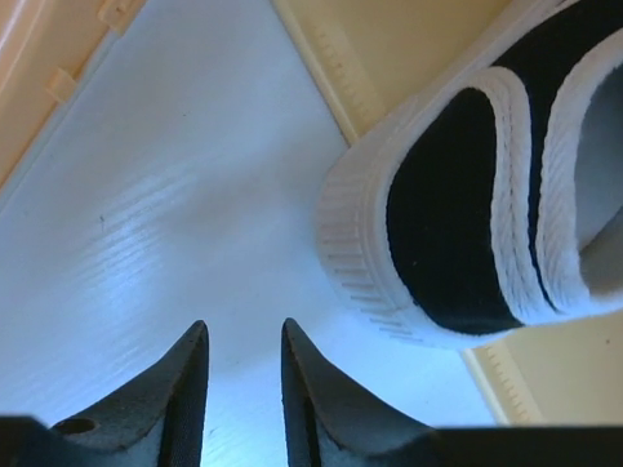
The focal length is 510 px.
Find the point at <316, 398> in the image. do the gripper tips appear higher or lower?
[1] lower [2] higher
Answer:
2
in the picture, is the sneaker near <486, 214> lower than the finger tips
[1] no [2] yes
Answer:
1
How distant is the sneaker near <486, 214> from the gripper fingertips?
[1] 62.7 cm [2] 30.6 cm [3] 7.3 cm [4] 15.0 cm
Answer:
3
